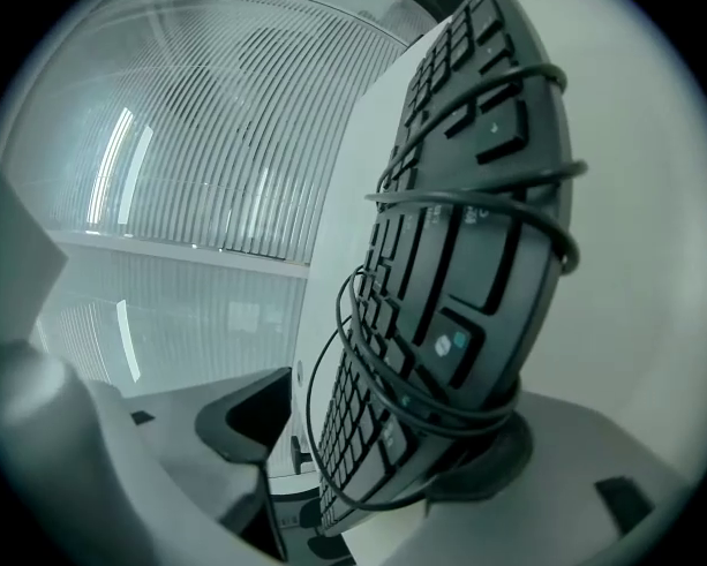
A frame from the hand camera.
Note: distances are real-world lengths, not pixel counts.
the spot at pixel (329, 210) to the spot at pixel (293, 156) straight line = 0.19 m
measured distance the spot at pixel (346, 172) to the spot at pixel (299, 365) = 0.44 m
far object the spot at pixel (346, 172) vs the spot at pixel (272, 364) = the spot at pixel (272, 364)
